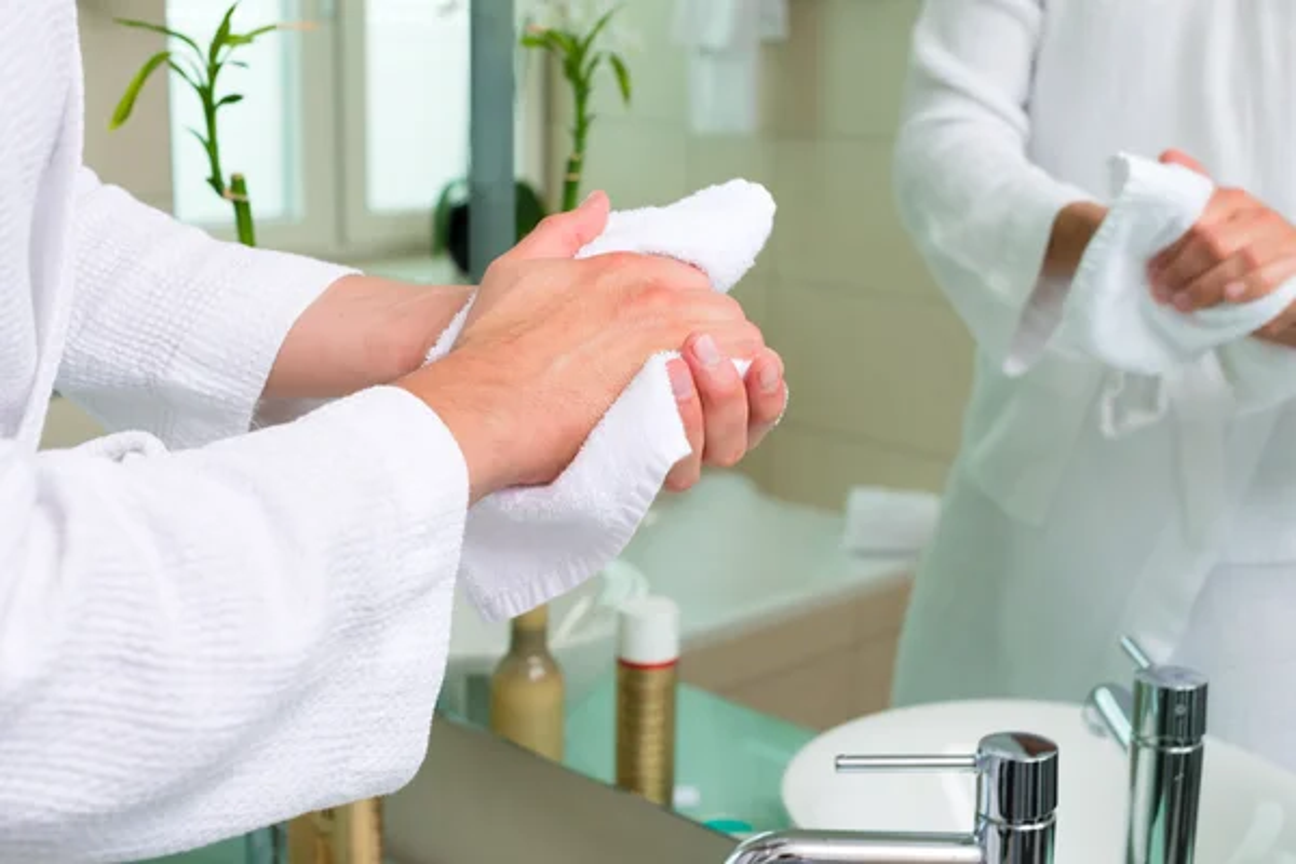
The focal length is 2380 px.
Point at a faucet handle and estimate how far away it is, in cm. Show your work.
Pixel: (996, 774)
Edges: (837, 759), (1057, 783)
Size in the image = sqrt((1057 - 837)**2 + (783 - 759)**2) = 221 px
True size ~ 12.0 cm
Distance = focal length * true size / size in the image = 2380 * 12.0 / 221 = 129.2 cm
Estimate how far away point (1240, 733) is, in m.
1.47
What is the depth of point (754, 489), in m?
1.66
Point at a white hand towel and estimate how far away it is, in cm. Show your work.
Pixel: (625, 439)
Edges: (504, 616), (741, 180)
Size in the image = sqrt((741 - 504)**2 + (616 - 180)**2) = 496 px
True size ~ 24.8 cm
Distance = focal length * true size / size in the image = 2380 * 24.8 / 496 = 119.0 cm
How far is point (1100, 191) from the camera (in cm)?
146.4
